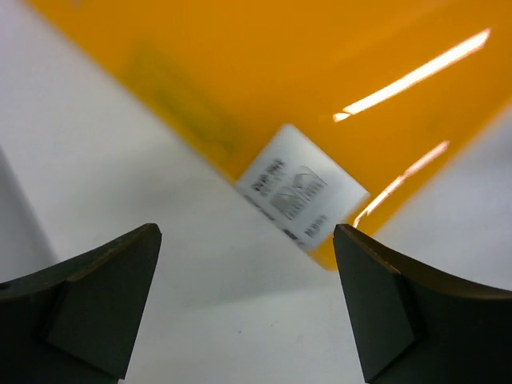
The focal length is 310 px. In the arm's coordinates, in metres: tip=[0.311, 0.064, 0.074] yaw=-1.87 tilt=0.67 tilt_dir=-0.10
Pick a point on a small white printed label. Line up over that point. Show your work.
Small white printed label: pixel (294, 183)
Going straight down, the gripper lands at: (266, 190)
Offset right in the picture ≈ 0.020 m
Offset up in the picture ≈ 0.006 m
Picture right, in the arm's axes = (cos(yaw), sin(yaw)) = (cos(-1.87), sin(-1.87)) = (-0.295, -0.956)
Picture up, in the arm's axes = (-sin(yaw), cos(yaw)) = (0.956, -0.295)
Move = offset right × picture right + offset up × picture up = 0.020 × (-0.295, -0.956) + 0.006 × (0.956, -0.295) = (0.000, -0.021) m
Goal = tip + move = (0.311, 0.064) + (0.000, -0.021) = (0.311, 0.043) m
Distance to move = √(0.000² + (-0.021)²) = 0.021 m
Lined up before the move (within 0.02 m)? 0.021 ≥ 0.02, so no
